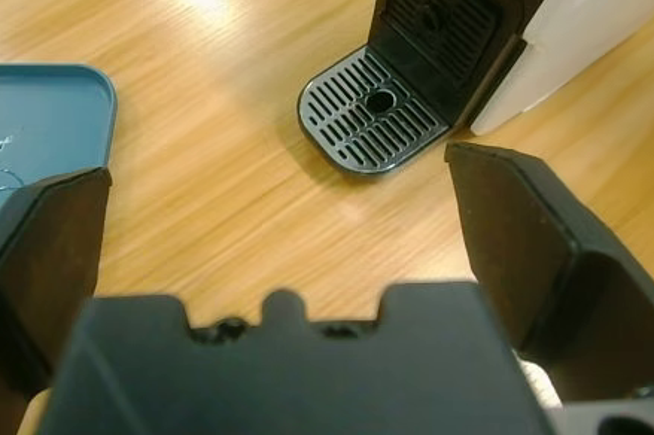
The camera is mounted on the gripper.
Q: What distance separates the drip tray from the camera?
1: 871 mm
2: 415 mm
3: 601 mm
4: 286 mm
A: 4
Q: 200 mm of clearance, enough for the drip tray?
1: No
2: Yes
A: 2
